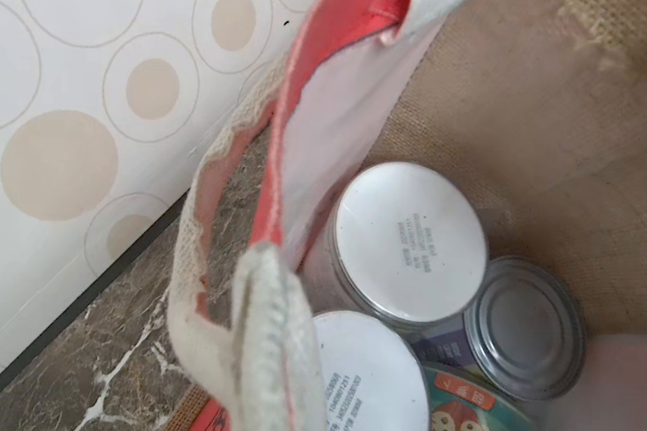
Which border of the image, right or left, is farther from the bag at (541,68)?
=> left
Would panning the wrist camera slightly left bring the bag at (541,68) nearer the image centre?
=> no
